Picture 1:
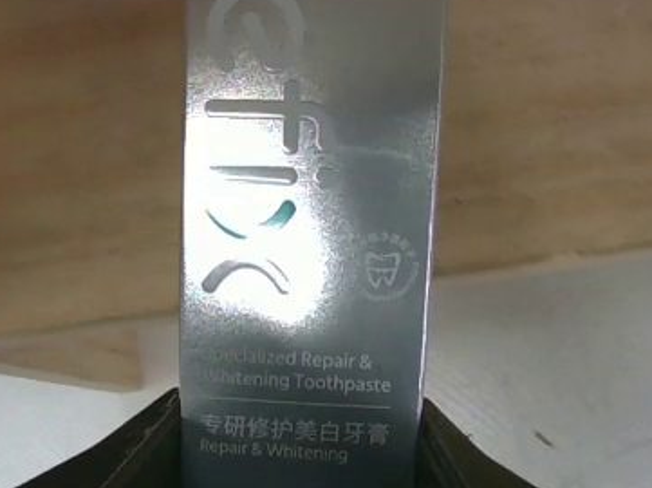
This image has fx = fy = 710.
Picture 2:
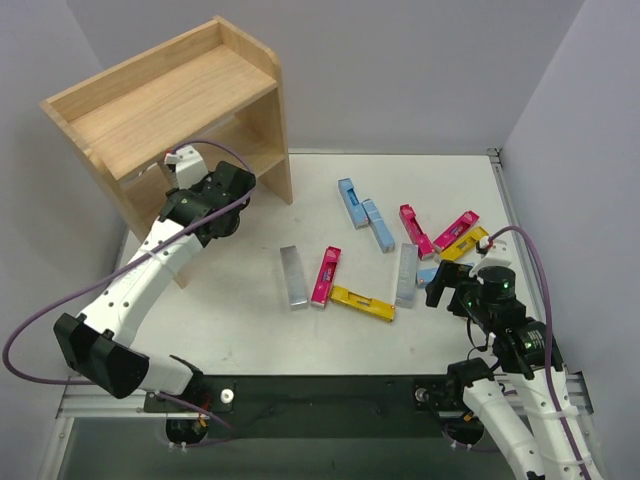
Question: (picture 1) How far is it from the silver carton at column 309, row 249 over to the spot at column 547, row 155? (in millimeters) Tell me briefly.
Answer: 106 mm

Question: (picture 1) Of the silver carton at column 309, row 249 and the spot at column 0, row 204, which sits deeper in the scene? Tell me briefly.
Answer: The spot at column 0, row 204.

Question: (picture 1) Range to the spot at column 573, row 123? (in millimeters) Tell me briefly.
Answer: Close to 204 mm.

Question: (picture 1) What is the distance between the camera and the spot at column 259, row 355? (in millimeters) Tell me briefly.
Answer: Estimated at 123 mm.

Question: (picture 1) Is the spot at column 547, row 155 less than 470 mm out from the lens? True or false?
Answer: true

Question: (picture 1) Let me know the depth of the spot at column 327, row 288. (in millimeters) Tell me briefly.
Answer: Roughly 122 mm from the viewpoint.

